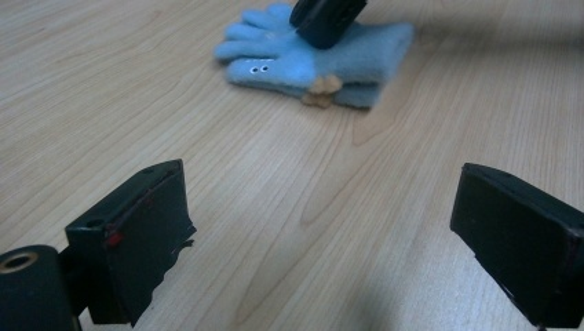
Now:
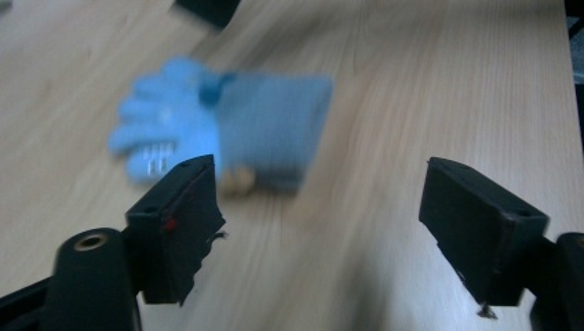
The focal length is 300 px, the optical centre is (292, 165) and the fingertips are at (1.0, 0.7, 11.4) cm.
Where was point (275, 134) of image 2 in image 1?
[366, 51]
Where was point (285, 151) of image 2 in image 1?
[374, 62]
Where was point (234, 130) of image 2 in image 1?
[330, 50]
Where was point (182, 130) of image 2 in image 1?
[283, 48]
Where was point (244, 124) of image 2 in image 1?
[339, 46]
